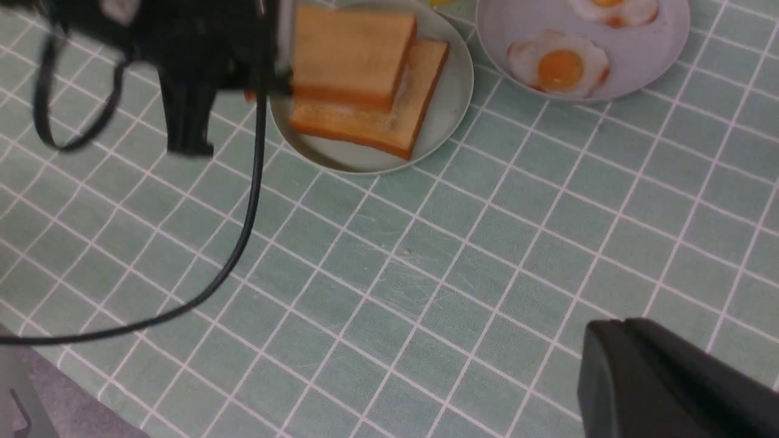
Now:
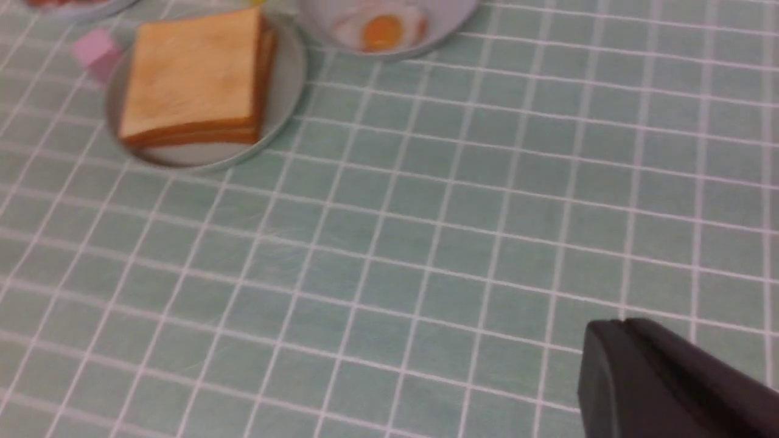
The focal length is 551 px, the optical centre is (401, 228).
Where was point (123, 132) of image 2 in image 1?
[288, 113]
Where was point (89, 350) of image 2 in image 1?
[218, 317]
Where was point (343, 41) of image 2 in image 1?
[516, 70]
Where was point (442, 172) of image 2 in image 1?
[590, 242]
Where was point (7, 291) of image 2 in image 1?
[155, 236]
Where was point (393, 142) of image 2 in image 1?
[545, 195]
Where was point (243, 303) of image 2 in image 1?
[364, 319]
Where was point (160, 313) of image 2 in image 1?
[288, 303]
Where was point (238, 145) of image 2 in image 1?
[390, 156]
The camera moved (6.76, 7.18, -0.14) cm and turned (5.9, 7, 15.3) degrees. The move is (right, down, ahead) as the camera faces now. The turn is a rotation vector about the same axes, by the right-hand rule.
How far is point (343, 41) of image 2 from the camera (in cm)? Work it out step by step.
In image 1: (516, 70)
Lens distortion: small
Corrected for the turn = (516, 70) rotated by (-5.9, -7, -15.3) degrees = (410, 116)
Disparity in y = 116 - 41 = 75 px
Pixels from centre = 116 - 228 = -112 px
Depth = (focal length · move down - pixels from centre · move ahead) / disparity = (551 · 7.18 - (-112) · (-0.14)) / 75 = (3956.18 - 15.68) / 75 = 3940.5 / 75 = 52.5 cm
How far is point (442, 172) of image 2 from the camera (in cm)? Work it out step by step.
In image 1: (590, 242)
Lens distortion: small
Corrected for the turn = (590, 242) rotated by (-5.9, -7, -15.3) degrees = (523, 257)
Disparity in y = 257 - 172 = 85 px
Pixels from centre = 257 - 228 = 29 px
Depth = (focal length · move down - pixels from centre · move ahead) / disparity = (551 · 7.18 - 29 · (-0.14)) / 85 = (3956.18 - (-4.06)) / 85 = 3960.24 / 85 = 46.6 cm
